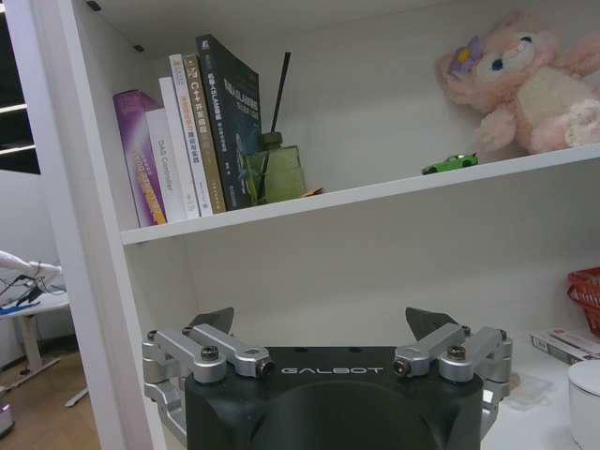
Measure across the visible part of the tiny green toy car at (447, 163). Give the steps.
Real size ≈ 7.9 cm
Edges: (423, 168), (477, 158)
Apparent size = √((477 - 423)² + (168 - 158)²) = 55 px
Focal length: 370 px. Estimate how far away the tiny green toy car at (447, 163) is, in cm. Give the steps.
Depth = focal length × real size / apparent size = 370 × 7.9 / 55 = 53.1 cm
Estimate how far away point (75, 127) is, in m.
0.73
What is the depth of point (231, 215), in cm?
49.2
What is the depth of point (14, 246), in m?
3.71
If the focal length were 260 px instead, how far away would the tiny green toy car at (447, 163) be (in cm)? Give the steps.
Depth = focal length × real size / apparent size = 260 × 7.9 / 55 = 37.3 cm
